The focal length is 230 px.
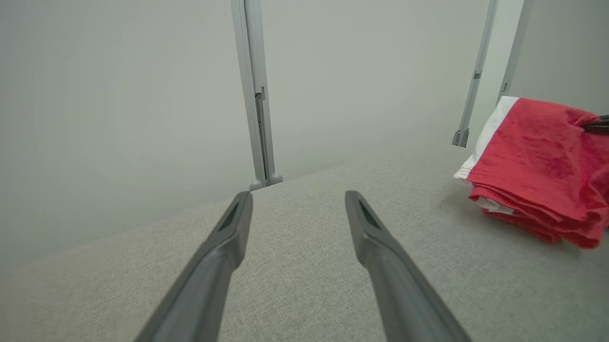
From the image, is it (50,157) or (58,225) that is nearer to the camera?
(50,157)

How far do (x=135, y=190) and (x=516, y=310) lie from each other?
69.2 centimetres

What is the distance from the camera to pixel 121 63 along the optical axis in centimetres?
45.2

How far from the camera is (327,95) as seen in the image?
0.724 m

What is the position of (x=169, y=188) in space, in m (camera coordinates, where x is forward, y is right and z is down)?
(0.589, -0.341, 0.018)

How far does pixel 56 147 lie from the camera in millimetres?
446

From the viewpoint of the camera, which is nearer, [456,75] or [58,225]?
[58,225]

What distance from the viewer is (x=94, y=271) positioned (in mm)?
248

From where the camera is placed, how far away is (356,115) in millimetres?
810

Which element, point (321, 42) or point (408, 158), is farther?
point (321, 42)

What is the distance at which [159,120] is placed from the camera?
20.56 inches

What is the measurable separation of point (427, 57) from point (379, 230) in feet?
3.331

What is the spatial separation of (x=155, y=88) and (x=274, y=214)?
0.413 meters

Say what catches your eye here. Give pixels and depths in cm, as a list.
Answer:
- garment (537, 162): 25.8 cm

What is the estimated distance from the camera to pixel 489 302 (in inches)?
7.51

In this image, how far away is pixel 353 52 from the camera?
2.320 ft

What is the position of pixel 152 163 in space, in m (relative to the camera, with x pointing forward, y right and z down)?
(0.549, -0.358, -0.044)

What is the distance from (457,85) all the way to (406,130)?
1.097 ft
